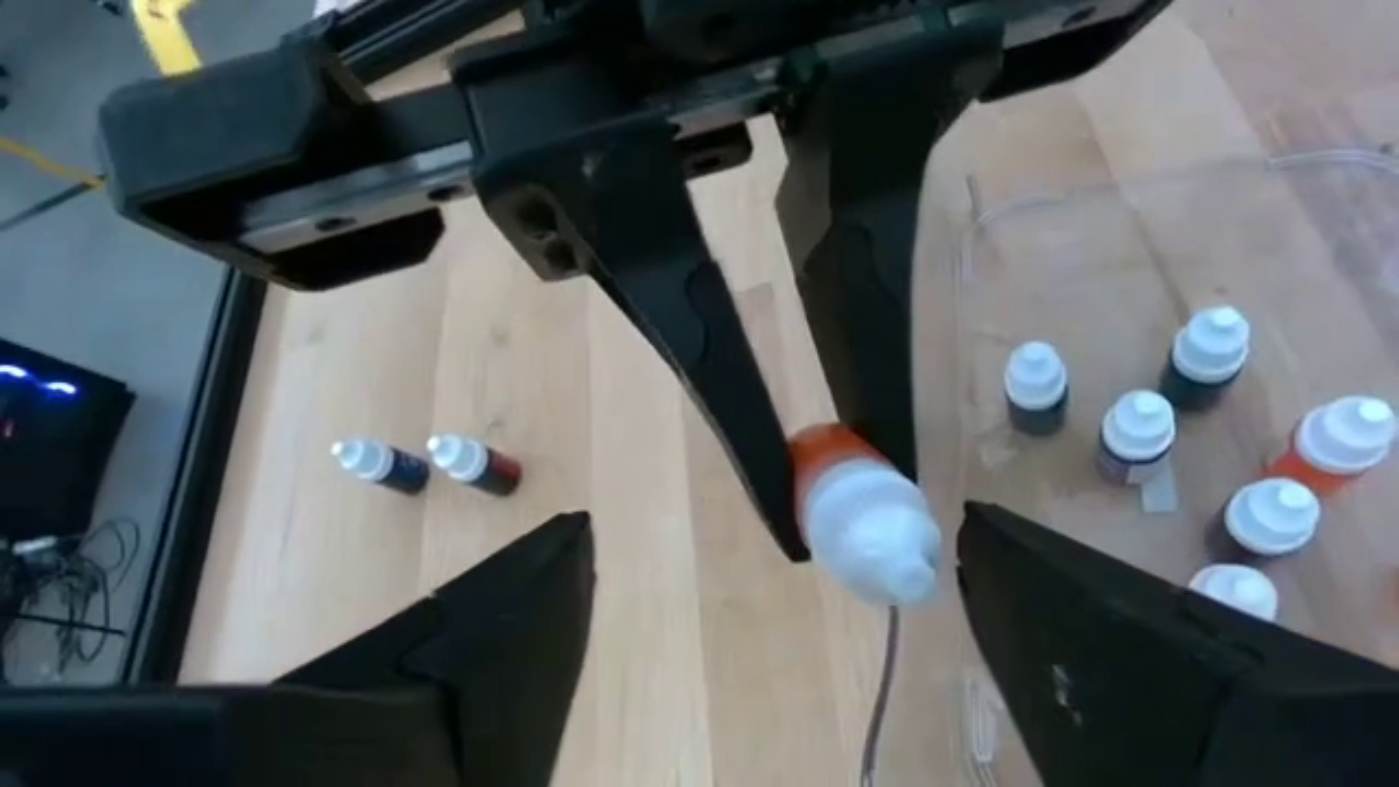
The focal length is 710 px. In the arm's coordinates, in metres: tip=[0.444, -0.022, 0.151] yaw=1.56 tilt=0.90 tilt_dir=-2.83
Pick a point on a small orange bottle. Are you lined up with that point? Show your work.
Small orange bottle: pixel (866, 521)
Going straight down, the gripper lands at: (911, 659)
Error right in the picture: about 0.016 m (measured parallel to the ground, though from here the point appears left of the landing spot)
Error up in the picture: about -0.003 m
Picture right, in the arm's axes = (cos(yaw), sin(yaw)) = (cos(1.56), sin(1.56)) = (0.011, 1.000)
Picture up, in the arm's axes = (-sin(yaw), cos(yaw)) = (-1.000, 0.011)
Move = error right * picture right + error up * picture up = 0.016 * (0.011, 1.000) + (-0.003) * (-1.000, 0.011) = (0.003, 0.016) m
New position = tip + move = (0.444, -0.022) + (0.003, 0.016) = (0.447, -0.006) m
Distance to move = sqrt(0.003^2 + 0.016^2) = 0.016 m
Lined up (within 0.02 m)? 0.016 < 0.02, so yes
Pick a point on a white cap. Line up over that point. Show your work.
White cap: pixel (1139, 423)
Going straight down, the gripper lands at: (911, 659)
Error right in the picture: about 0.076 m
Error up in the picture: about 0.051 m
Picture right, in the arm's axes = (cos(yaw), sin(yaw)) = (cos(1.56), sin(1.56)) = (0.011, 1.000)
Picture up, in the arm's axes = (-sin(yaw), cos(yaw)) = (-1.000, 0.011)
Move = error right * picture right + error up * picture up = 0.076 * (0.011, 1.000) + 0.051 * (-1.000, 0.011) = (-0.050, 0.077) m
New position = tip + move = (0.444, -0.022) + (-0.050, 0.077) = (0.394, 0.055) m
Distance to move = sqrt((-0.050)^2 + 0.077^2) = 0.092 m
Lined up already (within 0.02 m)? 0.092 >= 0.02, so no
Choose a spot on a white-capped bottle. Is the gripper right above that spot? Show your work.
White-capped bottle: pixel (1207, 359)
Going straight down, the gripper lands at: (911, 659)
Error right in the picture: about 0.098 m
Error up in the picture: about 0.068 m
Picture right, in the arm's axes = (cos(yaw), sin(yaw)) = (cos(1.56), sin(1.56)) = (0.011, 1.000)
Picture up, in the arm's axes = (-sin(yaw), cos(yaw)) = (-1.000, 0.011)
Move = error right * picture right + error up * picture up = 0.098 * (0.011, 1.000) + 0.068 * (-1.000, 0.011) = (-0.067, 0.099) m
New position = tip + move = (0.444, -0.022) + (-0.067, 0.099) = (0.377, 0.077) m
Distance to move = sqrt((-0.067)^2 + 0.099^2) = 0.120 m
Lined up (within 0.02 m)? 0.120 >= 0.02, so no
